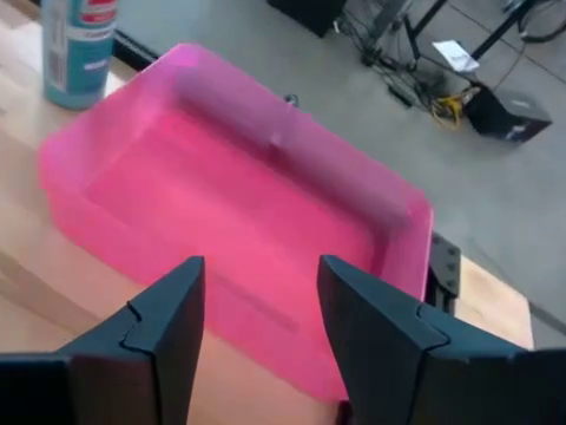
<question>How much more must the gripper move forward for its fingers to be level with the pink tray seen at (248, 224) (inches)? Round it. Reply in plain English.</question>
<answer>Projected onto the approach axis, the distance from the fingertips to the pink tray seen at (248, 224) comes to 8in.</answer>
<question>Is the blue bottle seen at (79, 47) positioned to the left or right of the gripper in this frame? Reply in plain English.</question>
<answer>Relative to the gripper, the blue bottle seen at (79, 47) is on the left.</answer>
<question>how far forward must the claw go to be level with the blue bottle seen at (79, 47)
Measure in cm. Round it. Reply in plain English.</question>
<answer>The axial distance from the jaws to the blue bottle seen at (79, 47) is 20cm.</answer>
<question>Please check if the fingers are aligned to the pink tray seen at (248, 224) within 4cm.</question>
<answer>no</answer>
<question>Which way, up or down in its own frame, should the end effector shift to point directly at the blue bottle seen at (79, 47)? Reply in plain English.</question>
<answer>To aim directly at the blue bottle seen at (79, 47), the end effector must shift, in its own frame, up.</answer>
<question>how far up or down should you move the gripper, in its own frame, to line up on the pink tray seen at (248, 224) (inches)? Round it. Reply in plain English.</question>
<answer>The up/down offset of the pink tray seen at (248, 224) from the tool axis, in the end effector's frame, is 3in down.</answer>
